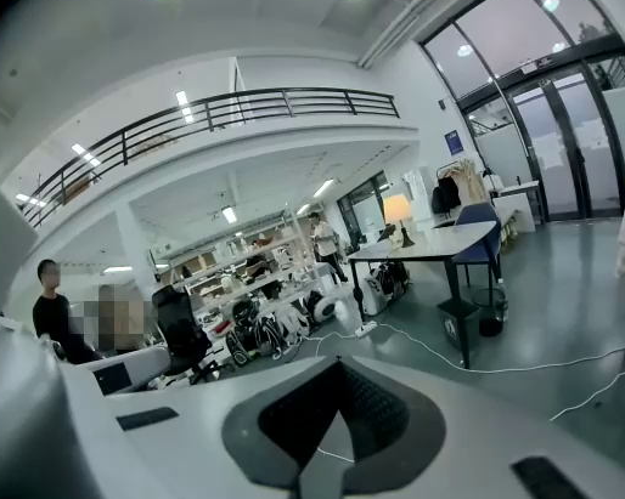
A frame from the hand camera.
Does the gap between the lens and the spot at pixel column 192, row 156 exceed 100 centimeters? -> Yep.
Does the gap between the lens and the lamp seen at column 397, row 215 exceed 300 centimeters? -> Nope.
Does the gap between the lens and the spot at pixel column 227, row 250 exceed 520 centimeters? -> Nope.
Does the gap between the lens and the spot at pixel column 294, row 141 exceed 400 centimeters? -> Nope.
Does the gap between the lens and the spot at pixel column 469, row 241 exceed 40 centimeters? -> Yep.
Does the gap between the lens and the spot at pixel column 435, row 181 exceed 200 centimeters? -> Yep.
